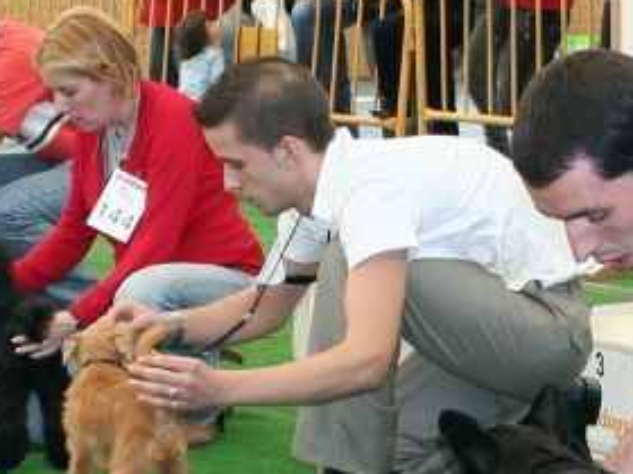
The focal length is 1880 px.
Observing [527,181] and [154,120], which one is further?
[154,120]

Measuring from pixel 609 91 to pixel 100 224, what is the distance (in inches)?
104

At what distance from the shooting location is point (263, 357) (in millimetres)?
6392

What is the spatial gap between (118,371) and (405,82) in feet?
17.8

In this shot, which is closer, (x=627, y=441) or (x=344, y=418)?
(x=627, y=441)

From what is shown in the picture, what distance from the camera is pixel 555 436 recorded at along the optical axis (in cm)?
316

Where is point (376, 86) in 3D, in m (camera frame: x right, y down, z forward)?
(0.33, -0.84, 10.58)

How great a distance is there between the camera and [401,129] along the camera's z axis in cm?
930

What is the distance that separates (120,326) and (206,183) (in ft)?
2.85

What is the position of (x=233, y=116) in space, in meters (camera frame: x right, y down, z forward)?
(-0.16, -0.24, 3.76)

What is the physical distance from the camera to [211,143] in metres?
3.82

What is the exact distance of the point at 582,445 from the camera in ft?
11.4

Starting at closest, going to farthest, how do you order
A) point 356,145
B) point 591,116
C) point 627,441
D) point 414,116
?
point 591,116
point 627,441
point 356,145
point 414,116

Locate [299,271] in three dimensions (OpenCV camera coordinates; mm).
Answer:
(-39, 80, 4275)

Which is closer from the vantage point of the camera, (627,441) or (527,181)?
(527,181)

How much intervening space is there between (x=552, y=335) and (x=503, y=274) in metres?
0.19

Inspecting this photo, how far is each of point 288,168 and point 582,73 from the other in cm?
140

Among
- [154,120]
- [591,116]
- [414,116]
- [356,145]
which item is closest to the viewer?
[591,116]

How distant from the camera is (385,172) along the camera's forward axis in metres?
3.83

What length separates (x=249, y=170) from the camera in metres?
3.80

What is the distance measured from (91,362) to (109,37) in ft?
3.22

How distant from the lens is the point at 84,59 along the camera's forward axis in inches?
184

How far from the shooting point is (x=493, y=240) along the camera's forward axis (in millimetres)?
4277
